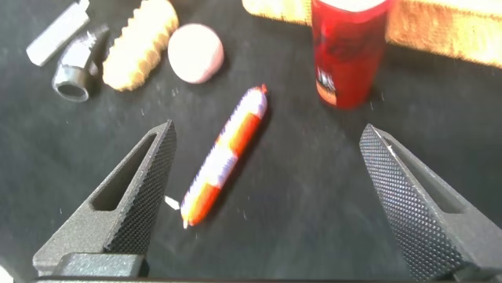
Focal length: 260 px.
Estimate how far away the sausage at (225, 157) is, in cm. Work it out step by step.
Actual size: about 3.1 cm
Edge pixels: (212, 149), (235, 163)
Apparent size = sqrt((235 - 212)^2 + (163 - 149)^2) = 27 px
Depth = focal length * actual size / apparent size = 260 * 3.1 / 27 = 29.9 cm
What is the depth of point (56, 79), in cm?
36.0
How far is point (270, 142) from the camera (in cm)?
29.2
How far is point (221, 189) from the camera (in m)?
0.294
